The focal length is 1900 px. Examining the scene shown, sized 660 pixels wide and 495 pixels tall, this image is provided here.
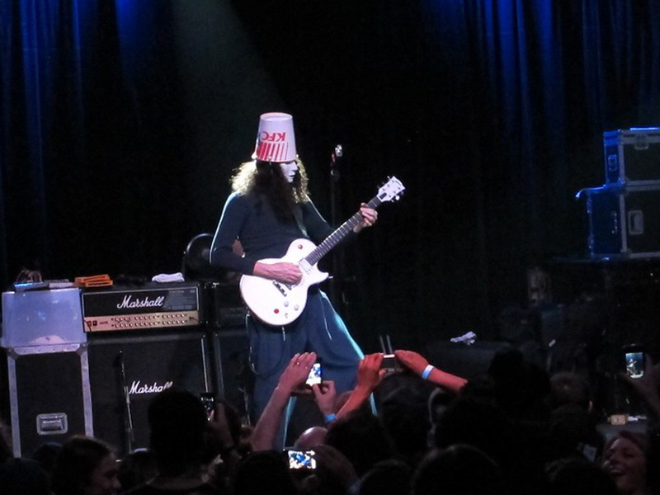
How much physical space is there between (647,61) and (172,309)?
210 inches

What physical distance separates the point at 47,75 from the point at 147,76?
0.77 m

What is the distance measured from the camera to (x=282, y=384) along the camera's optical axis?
7.07 metres

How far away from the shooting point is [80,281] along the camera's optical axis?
38.8 feet

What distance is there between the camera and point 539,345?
43.8ft

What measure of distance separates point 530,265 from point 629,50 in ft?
6.19

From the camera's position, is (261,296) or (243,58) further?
(243,58)

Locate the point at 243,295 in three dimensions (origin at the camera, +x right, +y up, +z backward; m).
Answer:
(-0.46, -0.26, -10.24)

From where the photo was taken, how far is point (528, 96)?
15031 mm

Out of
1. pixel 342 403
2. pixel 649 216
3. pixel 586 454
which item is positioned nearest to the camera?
pixel 586 454

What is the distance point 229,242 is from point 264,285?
300 millimetres

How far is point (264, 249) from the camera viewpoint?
1035 cm

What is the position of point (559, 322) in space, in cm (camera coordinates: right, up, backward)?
(162, -53, -1339)

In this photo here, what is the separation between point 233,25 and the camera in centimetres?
1452

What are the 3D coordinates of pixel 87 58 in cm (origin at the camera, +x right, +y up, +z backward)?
(-179, 139, -1399)

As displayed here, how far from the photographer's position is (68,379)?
1135cm

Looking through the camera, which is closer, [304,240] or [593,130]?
[304,240]

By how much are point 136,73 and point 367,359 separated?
24.1 ft

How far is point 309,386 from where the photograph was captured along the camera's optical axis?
7.70m

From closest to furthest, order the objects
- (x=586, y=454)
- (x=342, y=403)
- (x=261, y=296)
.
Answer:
(x=586, y=454) → (x=342, y=403) → (x=261, y=296)

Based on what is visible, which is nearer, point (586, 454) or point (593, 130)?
point (586, 454)

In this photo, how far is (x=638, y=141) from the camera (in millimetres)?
13540

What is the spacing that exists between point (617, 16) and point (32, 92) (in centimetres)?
474
